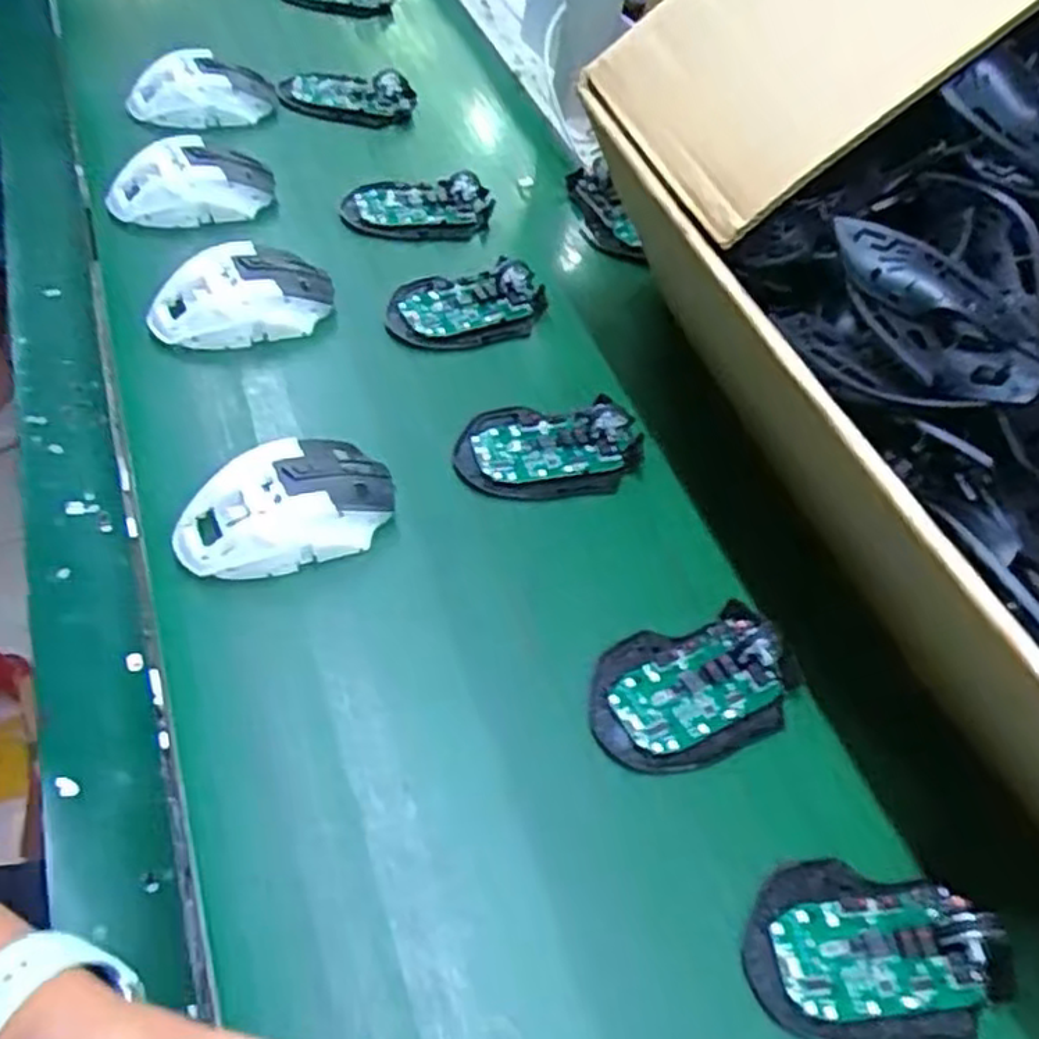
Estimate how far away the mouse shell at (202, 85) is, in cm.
73.2
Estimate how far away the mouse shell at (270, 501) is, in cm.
47.3
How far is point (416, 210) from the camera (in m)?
0.672
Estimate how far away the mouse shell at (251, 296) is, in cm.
57.7
